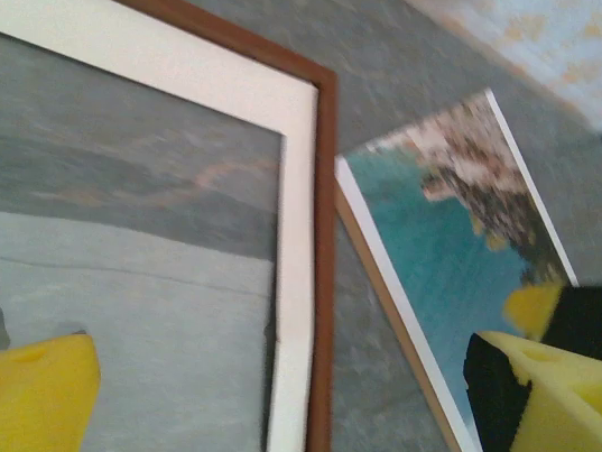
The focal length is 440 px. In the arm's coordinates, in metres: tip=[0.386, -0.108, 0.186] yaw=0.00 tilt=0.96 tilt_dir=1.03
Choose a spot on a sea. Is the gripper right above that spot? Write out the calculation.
Sea: at (457, 282)
Spot straight below the gripper: (89, 349)
Offset right in the picture: about 0.314 m
Offset up in the picture: about 0.053 m
Picture right, in the arm's axes = (cos(yaw), sin(yaw)) = (cos(0.00), sin(0.00)) = (1.000, 0.000)
Picture up, in the arm's axes = (-sin(yaw), cos(yaw)) = (0.000, 1.000)
Move = offset right * picture right + offset up * picture up = 0.314 * (1.000, 0.000) + 0.053 * (0.000, 1.000) = (0.314, 0.053) m
New position = tip + move = (0.386, -0.108) + (0.314, 0.053) = (0.700, -0.055) m
Length of the move = sqrt(0.314^2 + 0.053^2) = 0.318 m
Lined up (within 0.02 m)? 0.318 >= 0.02, so no
